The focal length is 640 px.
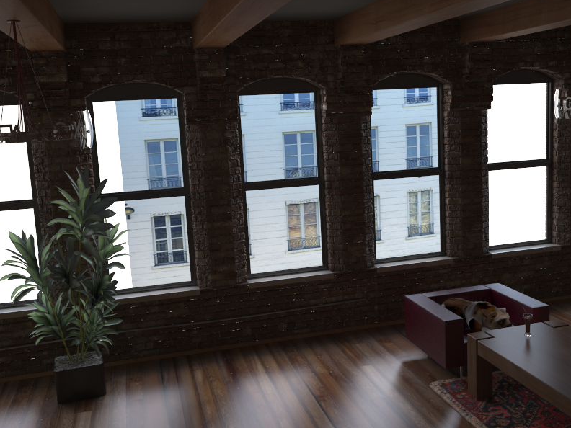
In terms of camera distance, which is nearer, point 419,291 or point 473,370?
point 473,370

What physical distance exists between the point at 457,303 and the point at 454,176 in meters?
1.81

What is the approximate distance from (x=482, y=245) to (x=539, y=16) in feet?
9.30

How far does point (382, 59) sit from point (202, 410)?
398 cm

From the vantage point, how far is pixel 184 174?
669cm

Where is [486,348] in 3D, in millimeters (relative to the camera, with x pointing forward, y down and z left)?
(5066, 1075, -1606)

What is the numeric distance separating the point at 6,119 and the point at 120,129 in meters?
2.77

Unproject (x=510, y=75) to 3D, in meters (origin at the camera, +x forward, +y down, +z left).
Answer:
(7.40, -1.64, -2.65)

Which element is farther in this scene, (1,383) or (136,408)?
(1,383)

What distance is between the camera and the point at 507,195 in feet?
25.0

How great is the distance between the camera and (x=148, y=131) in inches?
258

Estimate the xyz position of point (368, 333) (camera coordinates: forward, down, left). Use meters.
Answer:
(7.05, 1.33, -0.91)

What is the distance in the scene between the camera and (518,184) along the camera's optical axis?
25.1 feet

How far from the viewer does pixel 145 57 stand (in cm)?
622

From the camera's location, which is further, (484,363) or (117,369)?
(117,369)

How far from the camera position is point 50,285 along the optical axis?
19.3 ft

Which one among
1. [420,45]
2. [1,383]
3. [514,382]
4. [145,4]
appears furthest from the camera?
[420,45]

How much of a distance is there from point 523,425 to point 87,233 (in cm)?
384

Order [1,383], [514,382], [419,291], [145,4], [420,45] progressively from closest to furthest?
[145,4] → [514,382] → [1,383] → [420,45] → [419,291]

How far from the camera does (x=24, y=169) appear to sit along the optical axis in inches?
249

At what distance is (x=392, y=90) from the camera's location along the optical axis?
7118 millimetres

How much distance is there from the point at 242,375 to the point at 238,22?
3328mm

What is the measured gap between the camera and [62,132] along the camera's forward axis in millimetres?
3887
